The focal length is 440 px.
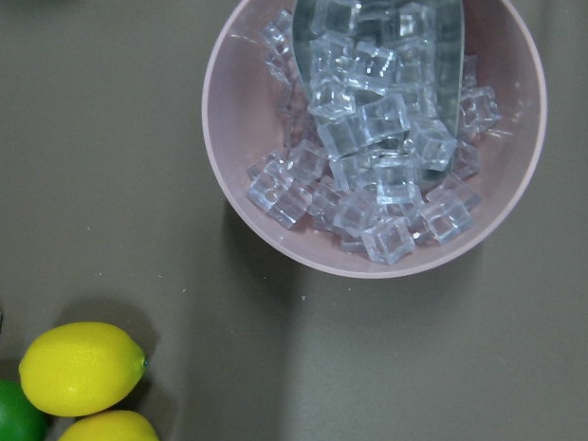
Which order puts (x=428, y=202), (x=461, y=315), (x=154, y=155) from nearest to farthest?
1. (x=428, y=202)
2. (x=461, y=315)
3. (x=154, y=155)

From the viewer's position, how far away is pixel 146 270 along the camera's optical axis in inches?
14.44

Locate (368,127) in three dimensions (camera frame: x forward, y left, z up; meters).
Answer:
(0.268, -0.046, 0.057)

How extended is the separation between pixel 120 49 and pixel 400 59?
9.55 inches

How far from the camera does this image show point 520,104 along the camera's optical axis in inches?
10.74

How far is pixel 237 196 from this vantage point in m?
0.273

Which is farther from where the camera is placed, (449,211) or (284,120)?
(284,120)

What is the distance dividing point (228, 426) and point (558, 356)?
0.266m

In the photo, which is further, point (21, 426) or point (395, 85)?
point (21, 426)

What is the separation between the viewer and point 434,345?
34.5 cm

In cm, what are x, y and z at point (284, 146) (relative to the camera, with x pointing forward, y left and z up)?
(34.0, 0.7, 5.7)

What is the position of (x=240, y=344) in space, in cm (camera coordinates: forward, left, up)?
(35.8, 4.4, -10.1)

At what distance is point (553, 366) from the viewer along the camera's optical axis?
337 mm

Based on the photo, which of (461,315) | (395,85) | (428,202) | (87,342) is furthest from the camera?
(461,315)

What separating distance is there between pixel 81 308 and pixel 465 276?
1.040 ft

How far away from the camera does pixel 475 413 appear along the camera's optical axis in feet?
1.117

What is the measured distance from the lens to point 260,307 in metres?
0.358

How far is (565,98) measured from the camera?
0.341 m

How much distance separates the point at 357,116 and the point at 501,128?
102 mm

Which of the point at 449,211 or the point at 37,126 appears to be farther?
the point at 37,126

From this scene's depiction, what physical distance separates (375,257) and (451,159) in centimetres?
7.7

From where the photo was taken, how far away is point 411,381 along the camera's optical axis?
34.6 centimetres

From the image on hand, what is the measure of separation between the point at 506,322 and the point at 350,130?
0.201m
